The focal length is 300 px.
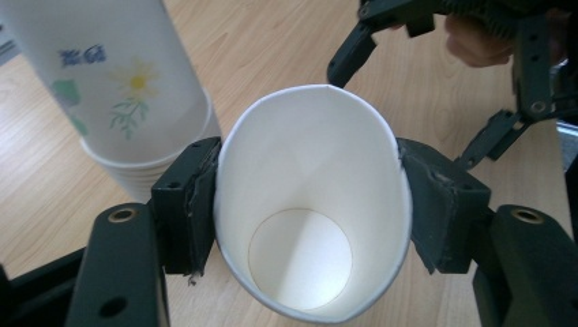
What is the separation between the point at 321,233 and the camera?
137 mm

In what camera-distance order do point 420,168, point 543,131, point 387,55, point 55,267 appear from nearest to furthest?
point 55,267 < point 420,168 < point 543,131 < point 387,55

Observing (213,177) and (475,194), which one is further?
(213,177)

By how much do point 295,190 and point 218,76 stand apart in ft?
0.79

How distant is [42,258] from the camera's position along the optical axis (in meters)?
0.22

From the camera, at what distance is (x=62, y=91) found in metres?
0.12

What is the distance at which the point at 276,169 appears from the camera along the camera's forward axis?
12.6 cm

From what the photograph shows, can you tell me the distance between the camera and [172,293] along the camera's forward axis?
20.3 cm

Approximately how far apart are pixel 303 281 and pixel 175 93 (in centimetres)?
10.0

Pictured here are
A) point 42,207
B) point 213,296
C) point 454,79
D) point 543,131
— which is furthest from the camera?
point 454,79

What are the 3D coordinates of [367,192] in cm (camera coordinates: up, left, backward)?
(-1.2, -3.1, -11.4)

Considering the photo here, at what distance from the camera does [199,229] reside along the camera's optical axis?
0.262 ft

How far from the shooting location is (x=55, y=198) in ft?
0.81

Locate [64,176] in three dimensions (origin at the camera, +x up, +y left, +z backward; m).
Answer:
(-0.012, 0.197, -0.259)

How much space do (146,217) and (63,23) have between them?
75 millimetres

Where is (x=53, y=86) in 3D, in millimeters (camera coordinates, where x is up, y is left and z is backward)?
(30, 91, -114)

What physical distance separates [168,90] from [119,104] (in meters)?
0.02

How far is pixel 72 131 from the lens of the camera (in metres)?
0.29

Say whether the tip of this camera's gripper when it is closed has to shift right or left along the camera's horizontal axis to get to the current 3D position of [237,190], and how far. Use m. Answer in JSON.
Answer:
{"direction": "left", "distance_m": 0.029}

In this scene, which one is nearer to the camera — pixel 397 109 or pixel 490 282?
pixel 490 282

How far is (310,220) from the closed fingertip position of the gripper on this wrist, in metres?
0.04

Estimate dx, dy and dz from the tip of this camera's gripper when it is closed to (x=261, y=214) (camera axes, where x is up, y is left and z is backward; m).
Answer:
(-0.017, 0.023, -0.025)

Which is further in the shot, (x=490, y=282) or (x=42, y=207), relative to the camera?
(x=42, y=207)

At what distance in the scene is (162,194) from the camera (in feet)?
0.23

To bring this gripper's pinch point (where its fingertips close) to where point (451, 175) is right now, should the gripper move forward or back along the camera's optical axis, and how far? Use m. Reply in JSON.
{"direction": "back", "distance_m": 0.036}

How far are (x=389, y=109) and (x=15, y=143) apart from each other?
36.8cm

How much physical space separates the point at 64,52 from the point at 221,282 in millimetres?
166
